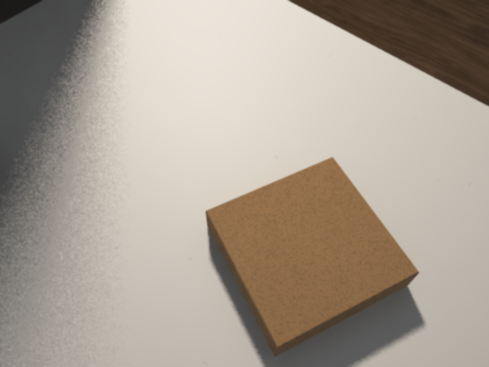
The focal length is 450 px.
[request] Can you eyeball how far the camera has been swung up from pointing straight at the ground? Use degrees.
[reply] 33°
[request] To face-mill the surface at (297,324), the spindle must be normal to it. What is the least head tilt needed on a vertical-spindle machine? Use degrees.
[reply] 0°
